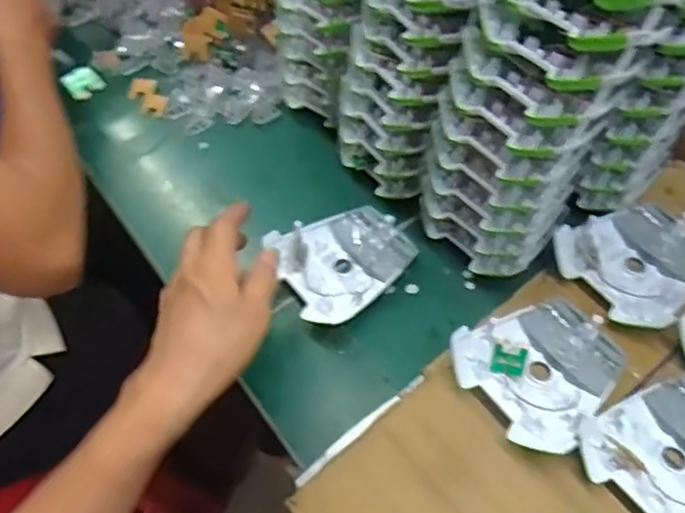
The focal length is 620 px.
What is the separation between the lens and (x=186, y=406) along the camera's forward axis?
37.4 cm

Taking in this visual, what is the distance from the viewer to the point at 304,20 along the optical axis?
0.569 metres

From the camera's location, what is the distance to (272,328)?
0.500 meters

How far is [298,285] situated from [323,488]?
0.519 feet

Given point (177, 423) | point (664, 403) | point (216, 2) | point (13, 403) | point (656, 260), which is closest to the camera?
point (177, 423)

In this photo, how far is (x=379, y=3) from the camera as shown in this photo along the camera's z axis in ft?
1.505

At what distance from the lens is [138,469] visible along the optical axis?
367mm

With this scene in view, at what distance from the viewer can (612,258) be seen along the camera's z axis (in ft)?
1.634

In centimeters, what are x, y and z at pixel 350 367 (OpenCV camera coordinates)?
(0.6, 8.5, 47.5)

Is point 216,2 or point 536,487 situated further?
point 216,2

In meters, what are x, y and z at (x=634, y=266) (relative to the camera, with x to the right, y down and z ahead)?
(0.230, 0.008, 0.492)

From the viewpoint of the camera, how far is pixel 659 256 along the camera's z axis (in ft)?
1.594

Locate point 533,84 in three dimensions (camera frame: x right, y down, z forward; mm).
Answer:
(124, -112, 406)

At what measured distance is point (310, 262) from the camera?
1.707 ft

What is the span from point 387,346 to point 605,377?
156mm

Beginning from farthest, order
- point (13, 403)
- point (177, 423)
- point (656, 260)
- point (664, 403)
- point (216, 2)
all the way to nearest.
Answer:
point (216, 2) > point (13, 403) > point (656, 260) > point (664, 403) > point (177, 423)

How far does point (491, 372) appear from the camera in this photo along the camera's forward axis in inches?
17.35

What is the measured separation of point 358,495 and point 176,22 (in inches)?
21.63

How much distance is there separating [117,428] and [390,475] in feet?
0.584

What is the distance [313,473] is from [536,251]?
243 mm

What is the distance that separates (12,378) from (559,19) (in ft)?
1.762

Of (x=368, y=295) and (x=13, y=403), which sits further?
(x=13, y=403)

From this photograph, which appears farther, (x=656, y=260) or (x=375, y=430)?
(x=656, y=260)
